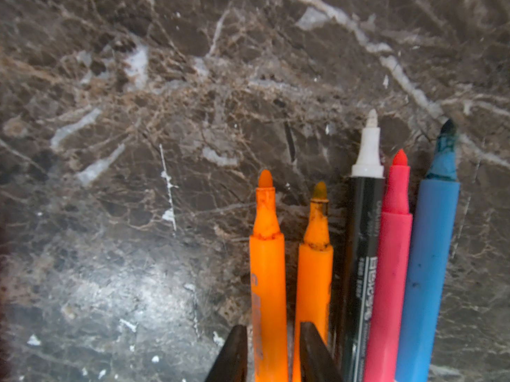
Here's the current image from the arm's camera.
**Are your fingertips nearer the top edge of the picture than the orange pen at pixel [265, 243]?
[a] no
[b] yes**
a

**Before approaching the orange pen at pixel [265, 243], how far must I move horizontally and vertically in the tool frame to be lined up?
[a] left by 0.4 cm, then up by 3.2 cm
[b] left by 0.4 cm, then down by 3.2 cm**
a

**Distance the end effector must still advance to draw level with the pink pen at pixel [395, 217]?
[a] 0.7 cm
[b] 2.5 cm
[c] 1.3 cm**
b

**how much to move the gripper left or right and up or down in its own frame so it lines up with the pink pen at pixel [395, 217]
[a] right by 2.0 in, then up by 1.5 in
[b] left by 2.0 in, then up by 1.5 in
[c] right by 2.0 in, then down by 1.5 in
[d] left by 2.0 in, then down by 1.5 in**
a

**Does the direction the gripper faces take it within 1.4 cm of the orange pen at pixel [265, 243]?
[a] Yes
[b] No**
b

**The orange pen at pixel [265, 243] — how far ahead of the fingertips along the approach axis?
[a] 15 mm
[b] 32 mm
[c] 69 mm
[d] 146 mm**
a

